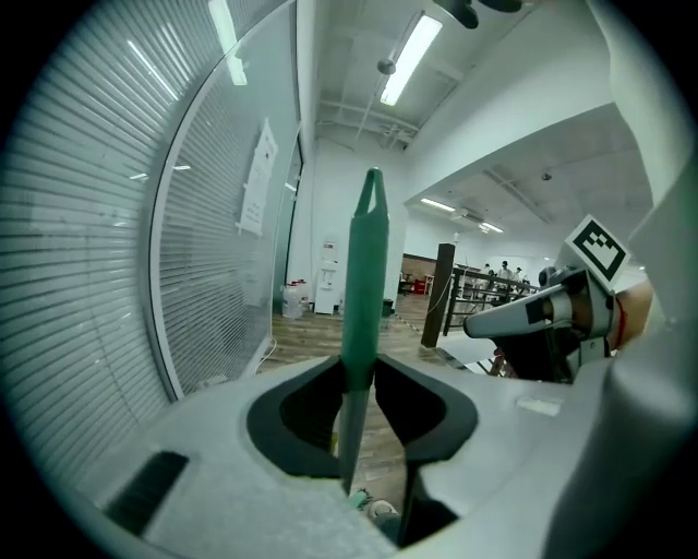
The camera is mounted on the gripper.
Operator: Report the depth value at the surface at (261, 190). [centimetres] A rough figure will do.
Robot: 94 centimetres
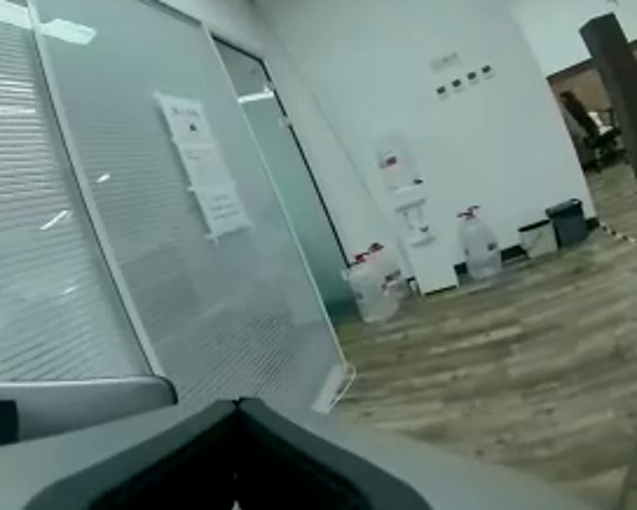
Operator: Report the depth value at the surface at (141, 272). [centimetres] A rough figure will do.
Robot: 102 centimetres
